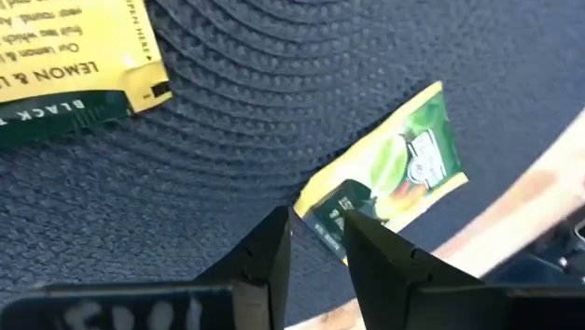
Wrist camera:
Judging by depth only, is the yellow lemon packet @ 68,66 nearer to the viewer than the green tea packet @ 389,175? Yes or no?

yes

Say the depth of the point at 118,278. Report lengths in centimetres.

It's 10.9 centimetres away.

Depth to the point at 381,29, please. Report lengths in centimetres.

The point at 381,29 sits about 9.9 centimetres away.

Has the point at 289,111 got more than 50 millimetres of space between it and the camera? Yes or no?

yes

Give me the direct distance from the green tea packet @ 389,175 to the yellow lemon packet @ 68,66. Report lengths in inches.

~4.6 inches

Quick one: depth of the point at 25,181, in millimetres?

Maybe 81 millimetres.

